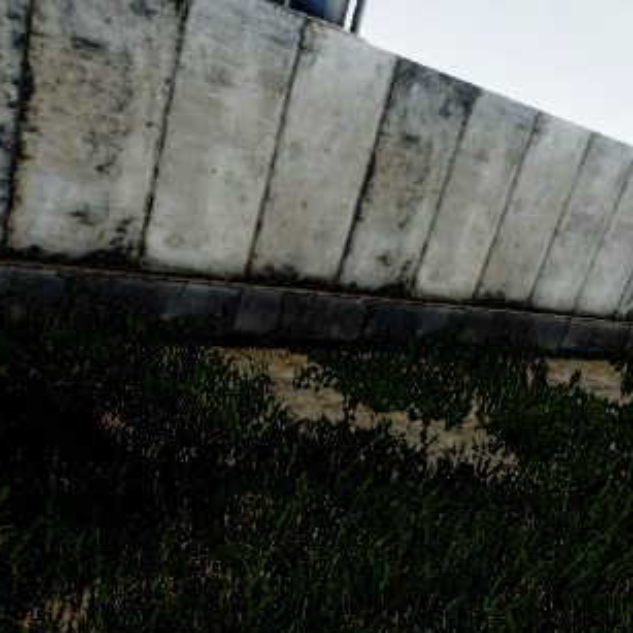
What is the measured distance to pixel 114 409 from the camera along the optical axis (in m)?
6.12

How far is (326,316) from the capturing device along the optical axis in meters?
8.68

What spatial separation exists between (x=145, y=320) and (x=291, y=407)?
1900mm

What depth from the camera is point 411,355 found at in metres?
9.00

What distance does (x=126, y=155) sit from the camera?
270 inches

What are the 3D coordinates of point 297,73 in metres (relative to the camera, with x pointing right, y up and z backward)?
(-0.16, 2.60, -7.21)

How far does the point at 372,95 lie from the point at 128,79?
267 centimetres

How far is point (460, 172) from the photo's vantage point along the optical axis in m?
8.70

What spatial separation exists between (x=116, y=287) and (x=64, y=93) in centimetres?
196

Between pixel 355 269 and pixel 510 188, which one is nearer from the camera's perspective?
pixel 355 269

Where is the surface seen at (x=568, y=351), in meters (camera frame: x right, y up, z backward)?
(4.56, -0.63, -11.38)

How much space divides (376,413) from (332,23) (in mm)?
21915

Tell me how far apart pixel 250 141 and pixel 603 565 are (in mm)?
5446

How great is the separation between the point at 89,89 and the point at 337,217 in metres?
3.01

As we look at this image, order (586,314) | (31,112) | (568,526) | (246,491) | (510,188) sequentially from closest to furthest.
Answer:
(246,491) → (568,526) → (31,112) → (510,188) → (586,314)

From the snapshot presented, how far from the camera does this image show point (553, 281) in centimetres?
1047

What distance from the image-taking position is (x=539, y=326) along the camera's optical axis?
10.7 metres

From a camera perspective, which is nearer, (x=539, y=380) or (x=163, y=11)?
(x=163, y=11)

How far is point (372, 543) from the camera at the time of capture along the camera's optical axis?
5.15 meters

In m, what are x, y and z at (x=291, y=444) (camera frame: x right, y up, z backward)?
(-0.19, -1.14, -5.91)

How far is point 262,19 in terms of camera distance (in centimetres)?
684

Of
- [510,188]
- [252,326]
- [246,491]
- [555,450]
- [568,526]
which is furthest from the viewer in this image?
[510,188]
